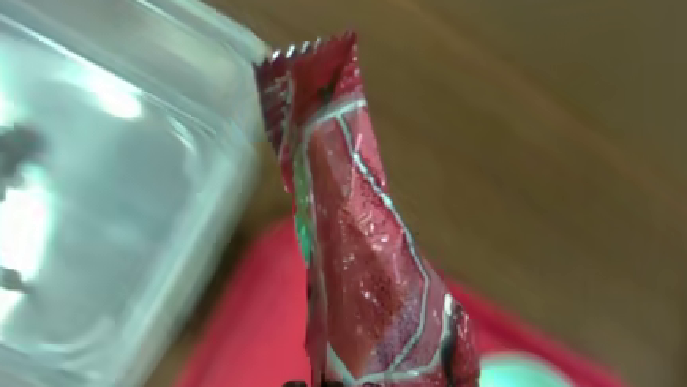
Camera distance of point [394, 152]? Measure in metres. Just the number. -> 0.357
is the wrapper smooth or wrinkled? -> wrinkled
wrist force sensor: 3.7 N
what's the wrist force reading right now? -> 3.7 N
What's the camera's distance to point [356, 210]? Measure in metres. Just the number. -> 0.095
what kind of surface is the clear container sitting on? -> a brown wooden-looking surface
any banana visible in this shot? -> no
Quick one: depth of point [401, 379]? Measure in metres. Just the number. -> 0.093
